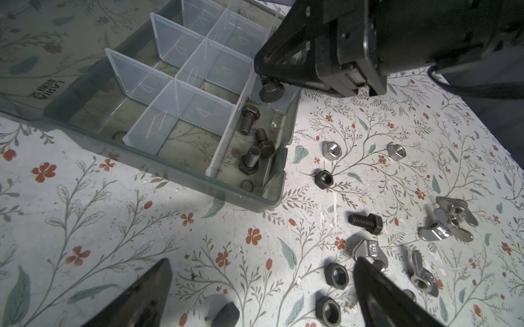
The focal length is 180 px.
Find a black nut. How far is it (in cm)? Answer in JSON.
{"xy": [335, 271], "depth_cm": 19.9}
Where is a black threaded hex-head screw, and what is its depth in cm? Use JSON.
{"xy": [370, 223], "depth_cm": 22.3}
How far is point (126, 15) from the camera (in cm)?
27.0
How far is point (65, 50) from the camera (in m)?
0.219
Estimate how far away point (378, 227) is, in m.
0.216
